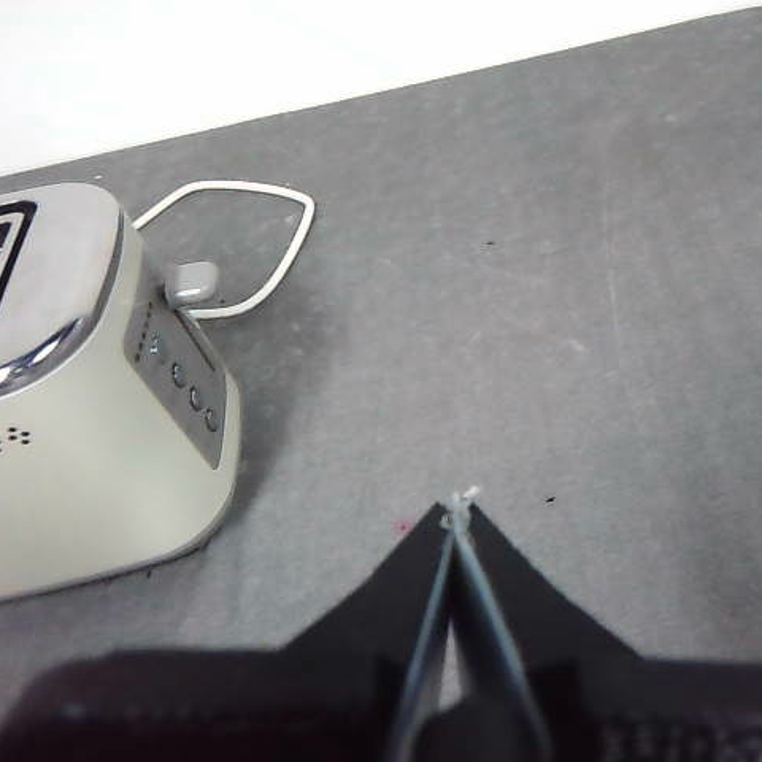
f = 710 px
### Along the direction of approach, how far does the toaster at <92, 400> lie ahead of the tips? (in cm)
19.0 cm

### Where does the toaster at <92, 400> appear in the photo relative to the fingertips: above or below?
above

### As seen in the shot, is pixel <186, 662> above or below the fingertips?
below

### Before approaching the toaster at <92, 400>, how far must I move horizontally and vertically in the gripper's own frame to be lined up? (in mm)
left: 171 mm, then down: 57 mm

